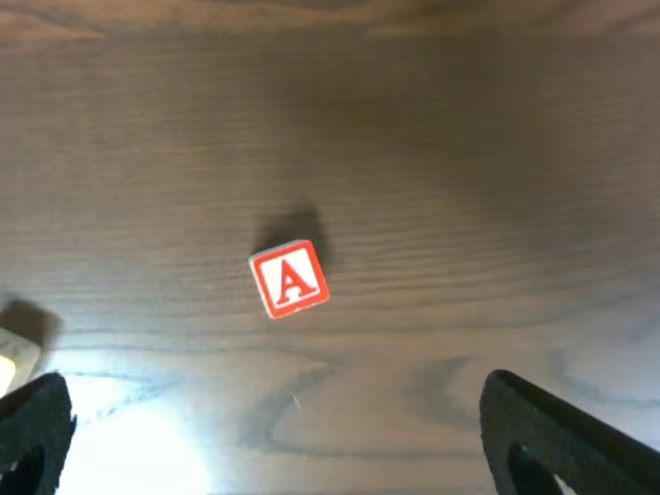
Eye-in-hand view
How wide is the block located at (287, 271), for grasping purposes? -> 0.030 meters
